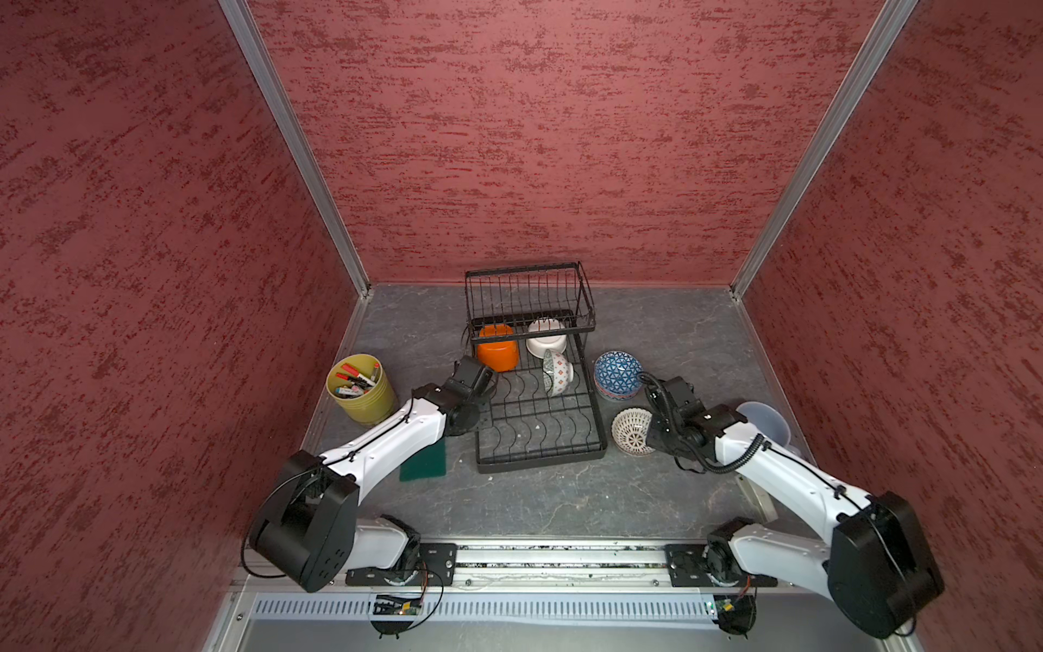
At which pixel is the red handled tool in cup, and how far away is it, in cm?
(357, 383), 90.6 cm
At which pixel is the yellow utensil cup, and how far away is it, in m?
(359, 382), 0.902 m
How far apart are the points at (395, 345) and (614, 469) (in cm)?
65.7
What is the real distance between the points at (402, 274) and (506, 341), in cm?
60.5
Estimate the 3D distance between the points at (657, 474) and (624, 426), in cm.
12.1
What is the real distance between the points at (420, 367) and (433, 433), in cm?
48.3
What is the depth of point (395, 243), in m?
1.151
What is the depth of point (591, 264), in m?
1.203
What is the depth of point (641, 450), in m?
0.884
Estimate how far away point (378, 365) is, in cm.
86.6
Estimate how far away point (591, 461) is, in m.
0.883
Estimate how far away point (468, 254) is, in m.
1.174
